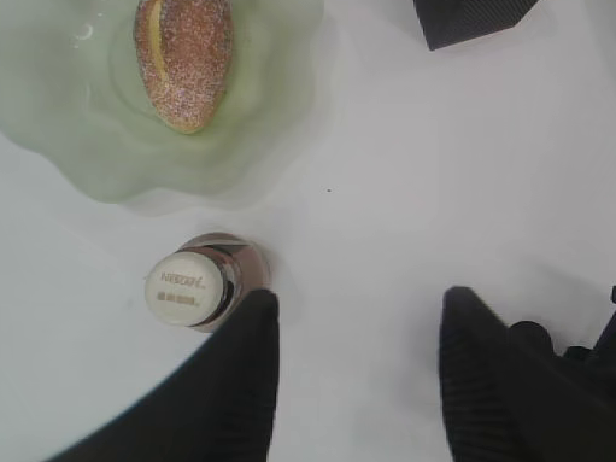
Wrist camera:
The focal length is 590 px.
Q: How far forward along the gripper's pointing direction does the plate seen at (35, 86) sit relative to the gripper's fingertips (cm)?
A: 28.6
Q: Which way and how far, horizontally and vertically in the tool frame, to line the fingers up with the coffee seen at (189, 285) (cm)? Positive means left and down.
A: 7.2, 6.5
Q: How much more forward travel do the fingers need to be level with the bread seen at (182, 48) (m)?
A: 0.278
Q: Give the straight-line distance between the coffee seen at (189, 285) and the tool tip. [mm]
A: 156
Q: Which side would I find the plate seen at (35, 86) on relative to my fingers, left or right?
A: left
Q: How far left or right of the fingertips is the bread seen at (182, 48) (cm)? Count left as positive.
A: 10.9
